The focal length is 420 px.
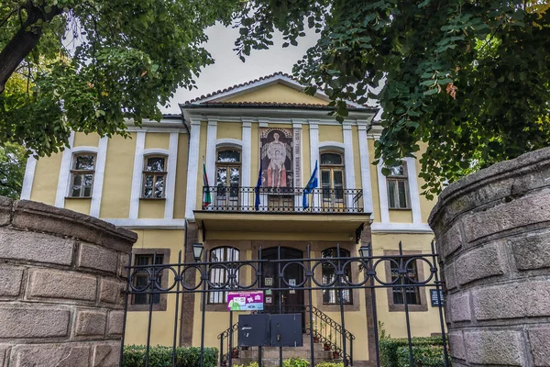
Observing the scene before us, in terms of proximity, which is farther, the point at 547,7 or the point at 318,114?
the point at 318,114

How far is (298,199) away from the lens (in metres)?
14.2

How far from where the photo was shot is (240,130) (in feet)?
49.6

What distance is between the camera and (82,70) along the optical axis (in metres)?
8.05

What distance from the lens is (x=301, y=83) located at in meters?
6.06

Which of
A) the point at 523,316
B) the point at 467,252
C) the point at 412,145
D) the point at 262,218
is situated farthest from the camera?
the point at 262,218

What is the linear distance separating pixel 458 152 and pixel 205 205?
9.19m

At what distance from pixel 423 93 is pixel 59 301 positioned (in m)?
3.38

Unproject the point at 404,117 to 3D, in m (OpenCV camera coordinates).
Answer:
(1.22, -0.62, 3.93)

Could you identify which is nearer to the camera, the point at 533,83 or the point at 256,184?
the point at 533,83

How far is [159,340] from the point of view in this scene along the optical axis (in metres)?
13.2

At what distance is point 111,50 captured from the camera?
24.8 ft

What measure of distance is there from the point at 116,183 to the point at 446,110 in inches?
486

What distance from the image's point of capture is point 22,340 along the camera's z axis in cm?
274

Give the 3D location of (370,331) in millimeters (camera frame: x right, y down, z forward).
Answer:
(3103, 4795, 13484)

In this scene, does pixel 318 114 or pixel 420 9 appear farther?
pixel 318 114

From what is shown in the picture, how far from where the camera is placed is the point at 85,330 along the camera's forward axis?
10.3ft

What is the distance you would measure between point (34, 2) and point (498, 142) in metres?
7.63

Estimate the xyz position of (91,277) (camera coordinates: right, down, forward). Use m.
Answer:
(-1.44, 0.74, 3.26)

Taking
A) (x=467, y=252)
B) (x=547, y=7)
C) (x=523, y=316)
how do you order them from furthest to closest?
(x=547, y=7)
(x=467, y=252)
(x=523, y=316)

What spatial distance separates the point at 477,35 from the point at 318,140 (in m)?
11.3

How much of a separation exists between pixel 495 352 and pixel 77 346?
283 centimetres

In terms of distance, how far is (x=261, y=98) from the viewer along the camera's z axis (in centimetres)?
1598
